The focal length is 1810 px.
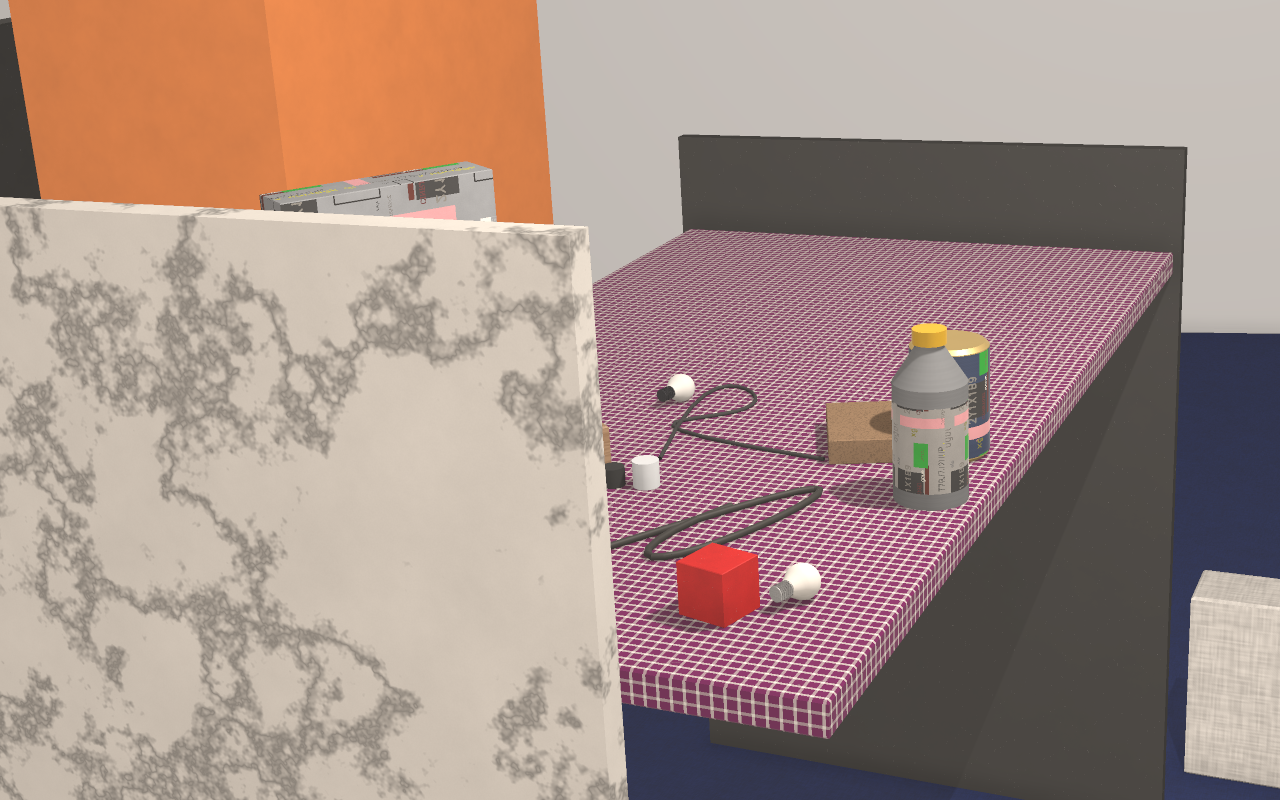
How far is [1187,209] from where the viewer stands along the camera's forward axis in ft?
15.70

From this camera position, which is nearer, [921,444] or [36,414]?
[36,414]

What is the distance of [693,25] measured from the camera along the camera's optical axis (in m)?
4.96

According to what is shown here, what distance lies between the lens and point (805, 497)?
162.1 centimetres

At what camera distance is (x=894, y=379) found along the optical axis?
156.9 centimetres

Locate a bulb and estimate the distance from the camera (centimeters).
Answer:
(797, 583), 139.9 centimeters

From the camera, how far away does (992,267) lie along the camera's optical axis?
2.34m

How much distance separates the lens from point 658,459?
166.3cm

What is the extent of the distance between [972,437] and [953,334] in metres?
0.10

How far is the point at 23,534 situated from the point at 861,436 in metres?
0.85

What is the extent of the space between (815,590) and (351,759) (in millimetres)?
507

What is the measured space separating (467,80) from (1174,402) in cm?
116.1

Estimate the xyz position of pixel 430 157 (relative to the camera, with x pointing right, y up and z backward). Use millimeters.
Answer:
(-315, 364, -2722)

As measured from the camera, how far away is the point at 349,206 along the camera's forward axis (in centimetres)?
159.0

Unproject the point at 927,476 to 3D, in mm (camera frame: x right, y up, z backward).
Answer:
(248, -66, -1565)

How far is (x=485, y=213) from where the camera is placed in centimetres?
165.8

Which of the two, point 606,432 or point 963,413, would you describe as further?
point 606,432

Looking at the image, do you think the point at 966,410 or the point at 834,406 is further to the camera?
the point at 834,406
